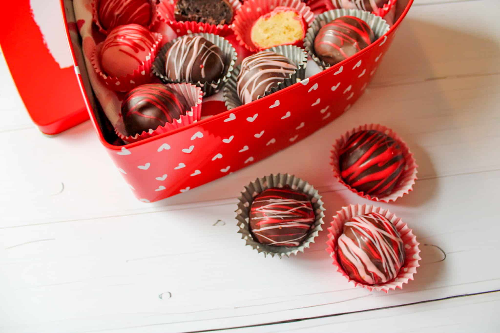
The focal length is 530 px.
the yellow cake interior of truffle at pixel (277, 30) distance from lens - 32.5 cm
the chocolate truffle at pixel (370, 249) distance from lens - 25.4 cm
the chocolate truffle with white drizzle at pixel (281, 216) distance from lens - 26.3 cm
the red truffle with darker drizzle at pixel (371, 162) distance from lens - 27.7 cm
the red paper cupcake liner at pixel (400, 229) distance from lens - 27.8 cm
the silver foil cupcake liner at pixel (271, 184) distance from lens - 29.1 cm
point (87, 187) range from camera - 30.1 cm
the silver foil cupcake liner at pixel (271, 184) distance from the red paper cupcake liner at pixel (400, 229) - 7.2 cm
